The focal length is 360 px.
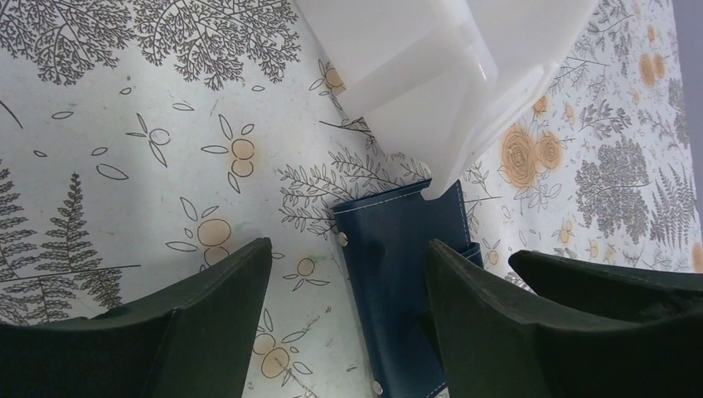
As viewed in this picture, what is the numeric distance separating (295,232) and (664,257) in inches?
16.77

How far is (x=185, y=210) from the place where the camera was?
13.7 centimetres

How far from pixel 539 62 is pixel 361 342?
0.583ft

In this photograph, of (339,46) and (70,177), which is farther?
(339,46)

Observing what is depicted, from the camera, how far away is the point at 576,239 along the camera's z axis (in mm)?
287

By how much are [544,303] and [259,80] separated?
0.451ft

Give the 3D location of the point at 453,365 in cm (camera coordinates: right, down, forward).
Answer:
(3.1, 5.1, 11.2)

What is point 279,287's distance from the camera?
15.4 centimetres

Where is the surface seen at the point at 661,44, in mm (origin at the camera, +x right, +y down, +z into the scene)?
(375, -192, 428)

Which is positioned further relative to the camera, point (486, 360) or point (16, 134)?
point (16, 134)

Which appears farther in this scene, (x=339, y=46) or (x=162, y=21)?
(x=339, y=46)

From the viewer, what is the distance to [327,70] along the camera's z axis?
0.577ft

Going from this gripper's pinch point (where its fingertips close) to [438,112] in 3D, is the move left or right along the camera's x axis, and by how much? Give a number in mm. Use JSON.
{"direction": "right", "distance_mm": 34}

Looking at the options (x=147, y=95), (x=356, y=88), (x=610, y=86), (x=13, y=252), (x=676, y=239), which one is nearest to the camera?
(x=13, y=252)

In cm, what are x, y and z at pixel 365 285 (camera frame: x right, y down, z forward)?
(0.5, 3.7, 16.1)

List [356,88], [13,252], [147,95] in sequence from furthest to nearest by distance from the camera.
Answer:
[356,88] → [147,95] → [13,252]

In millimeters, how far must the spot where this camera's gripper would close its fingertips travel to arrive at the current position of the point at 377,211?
24

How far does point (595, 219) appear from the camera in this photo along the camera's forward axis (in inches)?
12.10

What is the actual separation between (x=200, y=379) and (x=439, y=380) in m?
0.135

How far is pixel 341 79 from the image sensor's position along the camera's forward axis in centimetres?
17.6

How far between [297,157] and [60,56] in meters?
0.090

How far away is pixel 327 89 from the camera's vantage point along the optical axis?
17.5cm

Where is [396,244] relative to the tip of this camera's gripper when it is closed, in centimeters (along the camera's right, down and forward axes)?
(2.2, 0.1, 1.8)

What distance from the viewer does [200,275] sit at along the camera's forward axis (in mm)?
102

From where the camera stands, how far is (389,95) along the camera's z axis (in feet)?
0.485

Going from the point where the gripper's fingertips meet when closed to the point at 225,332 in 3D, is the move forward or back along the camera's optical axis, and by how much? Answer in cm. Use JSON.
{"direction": "back", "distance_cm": 5.2}

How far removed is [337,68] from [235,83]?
51 millimetres
